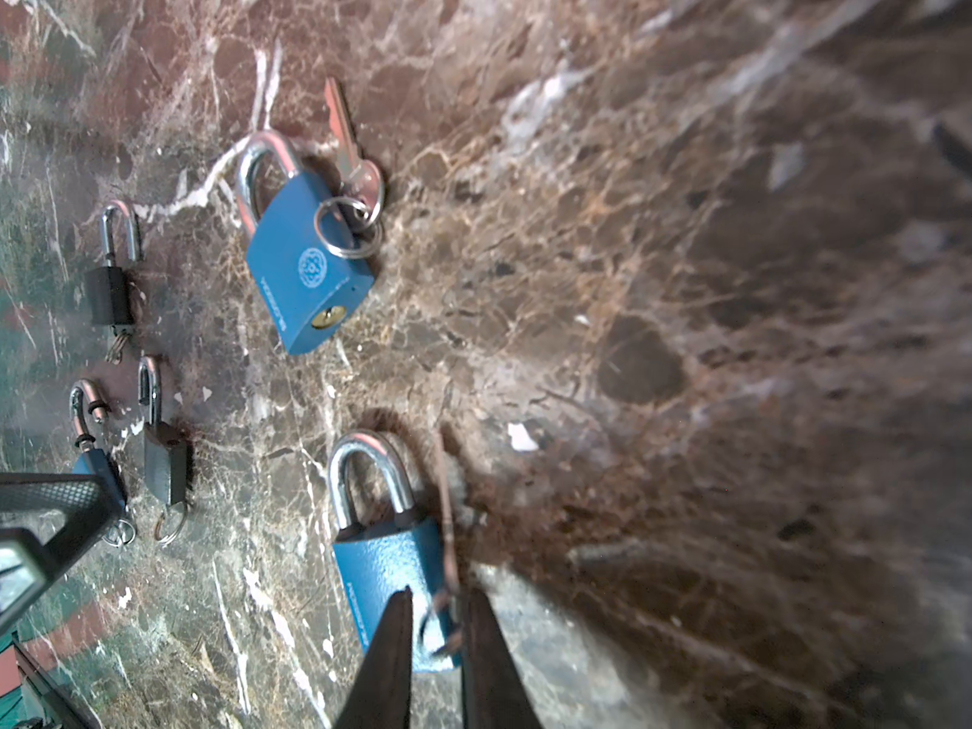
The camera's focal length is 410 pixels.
### How far into the scene is the matt black padlock located at [107, 287], counting from the camera?
about 0.209m

### How far into the scene is the key located at [362, 180], counting from the camera?
about 0.113m

### How far into the scene is the blue padlock located at [313, 279], counting from the camera?
about 0.112m

### How far into the scene is the dull dark padlock located at [167, 451], counting from the camera?
about 0.186m

